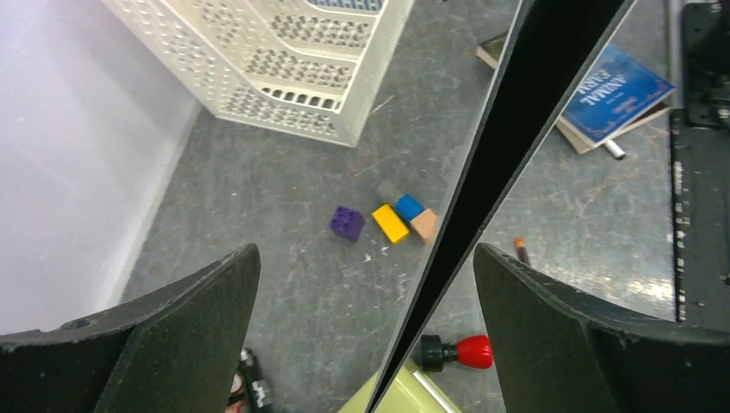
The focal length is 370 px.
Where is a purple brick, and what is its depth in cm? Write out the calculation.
Position in the image: (348, 221)
Opposite edges: (341, 236), (352, 209)
Size in the image = √((352 - 341)² + (236 - 209)²) = 29 px
Physical size ≈ 3.7 cm
Distance from the camera = focal length × physical size / size in the image = 370 × 3.7 / 29 = 47.2 cm
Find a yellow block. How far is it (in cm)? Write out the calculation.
Position in the image: (388, 221)
Opposite edges: (379, 208), (402, 238)
Size in the image = √((402 - 379)² + (238 - 208)²) = 38 px
Physical size ≈ 5.0 cm
Distance from the camera = focal length × physical size / size in the image = 370 × 5.0 / 38 = 48.7 cm
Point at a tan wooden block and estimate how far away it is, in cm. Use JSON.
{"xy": [424, 223], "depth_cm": 46.0}
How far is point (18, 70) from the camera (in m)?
0.42
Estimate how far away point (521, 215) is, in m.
0.47
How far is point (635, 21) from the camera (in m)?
0.54
